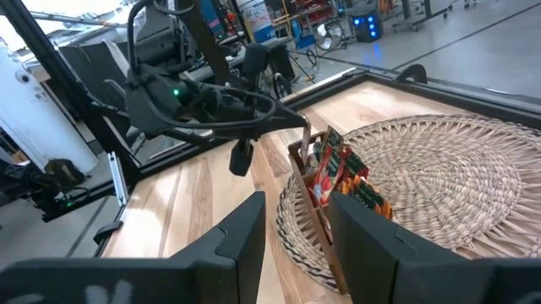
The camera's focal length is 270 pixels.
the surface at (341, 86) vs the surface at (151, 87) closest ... the surface at (151, 87)
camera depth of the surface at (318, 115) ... 705 millimetres
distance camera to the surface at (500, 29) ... 3168 millimetres
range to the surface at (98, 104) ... 687 millimetres
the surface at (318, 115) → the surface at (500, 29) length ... 3797 millimetres
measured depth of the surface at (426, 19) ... 4315 millimetres
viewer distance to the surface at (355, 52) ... 4386 millimetres
